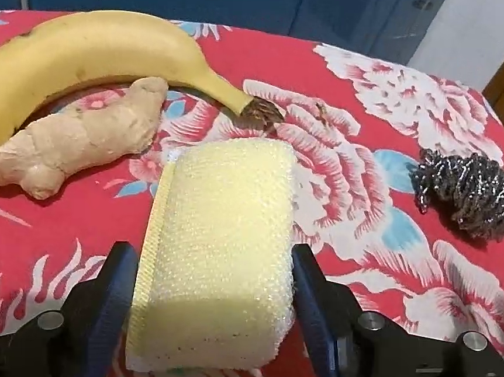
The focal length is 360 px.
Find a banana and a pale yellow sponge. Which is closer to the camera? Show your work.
Banana: pixel (72, 52), depth ~ 15.2 cm
Pale yellow sponge: pixel (211, 299), depth ~ 10.2 cm
Comparison: 10.2 < 15.2
Closer to the camera: pale yellow sponge
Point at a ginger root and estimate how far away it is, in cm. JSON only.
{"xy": [75, 139], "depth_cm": 13.3}
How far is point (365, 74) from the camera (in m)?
0.243
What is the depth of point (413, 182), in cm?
18.3
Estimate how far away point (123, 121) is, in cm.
14.6
